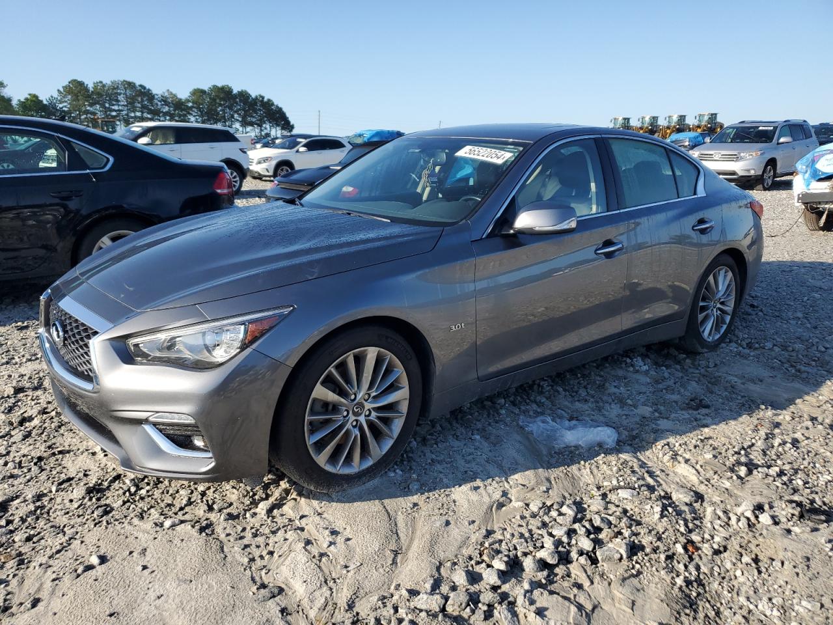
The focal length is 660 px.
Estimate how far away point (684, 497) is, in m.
2.99
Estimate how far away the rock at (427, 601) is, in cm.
229.5
